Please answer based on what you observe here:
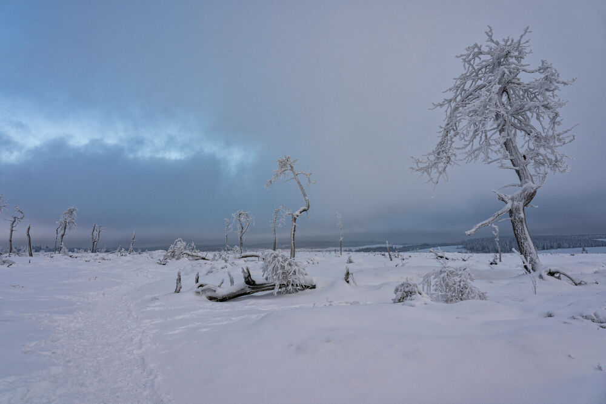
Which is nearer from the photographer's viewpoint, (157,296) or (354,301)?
(354,301)

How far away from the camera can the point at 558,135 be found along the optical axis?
8.46 metres

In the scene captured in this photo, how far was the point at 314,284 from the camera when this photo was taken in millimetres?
8367

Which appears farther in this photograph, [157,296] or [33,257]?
[33,257]

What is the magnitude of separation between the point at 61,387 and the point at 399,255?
24259 mm

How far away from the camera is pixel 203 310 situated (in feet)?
21.3

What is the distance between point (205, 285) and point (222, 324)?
11.4 feet

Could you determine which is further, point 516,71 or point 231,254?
point 231,254

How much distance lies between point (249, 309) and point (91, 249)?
52.3 meters

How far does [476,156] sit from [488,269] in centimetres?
616

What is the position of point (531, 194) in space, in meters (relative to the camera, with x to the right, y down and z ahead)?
(7.79, -0.26, 8.49)

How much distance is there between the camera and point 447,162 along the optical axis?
10.4m

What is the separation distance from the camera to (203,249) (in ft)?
222

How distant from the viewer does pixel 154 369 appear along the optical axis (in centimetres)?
340

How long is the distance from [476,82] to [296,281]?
1033 centimetres

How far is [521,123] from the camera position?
9414 millimetres

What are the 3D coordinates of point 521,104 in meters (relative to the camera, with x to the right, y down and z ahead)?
(7.69, -3.42, 8.77)

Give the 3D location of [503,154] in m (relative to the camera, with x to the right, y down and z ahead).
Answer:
(7.40, -1.73, 9.18)

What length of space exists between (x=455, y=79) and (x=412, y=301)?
378 inches

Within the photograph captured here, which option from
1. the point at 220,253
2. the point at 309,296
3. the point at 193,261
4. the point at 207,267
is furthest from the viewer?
the point at 220,253

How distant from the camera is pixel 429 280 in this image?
596 centimetres

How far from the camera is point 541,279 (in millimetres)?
7066

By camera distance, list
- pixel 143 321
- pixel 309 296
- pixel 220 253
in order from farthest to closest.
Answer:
pixel 220 253 → pixel 309 296 → pixel 143 321
